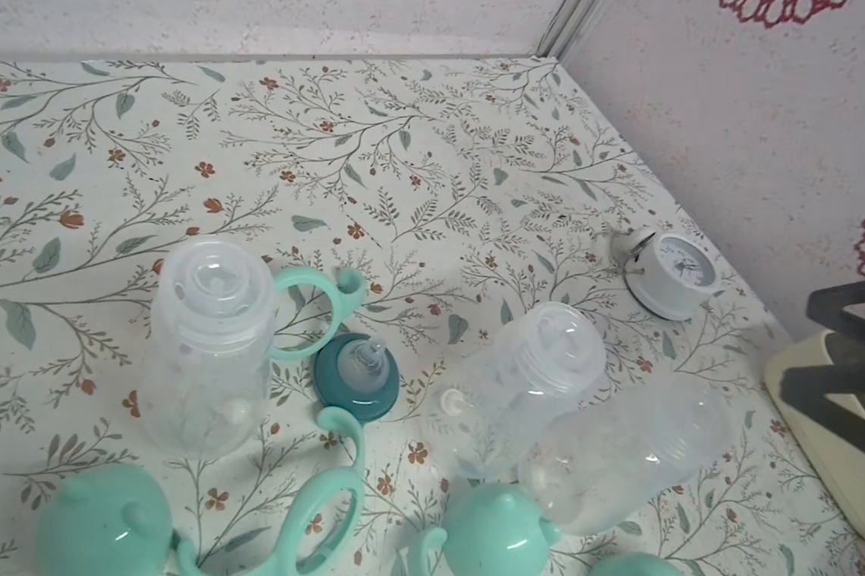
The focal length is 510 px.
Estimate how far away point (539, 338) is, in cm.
29.1
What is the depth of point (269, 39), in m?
0.577
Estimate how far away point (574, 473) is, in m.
0.339
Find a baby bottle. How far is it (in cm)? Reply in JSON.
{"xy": [522, 382], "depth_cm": 29.9}
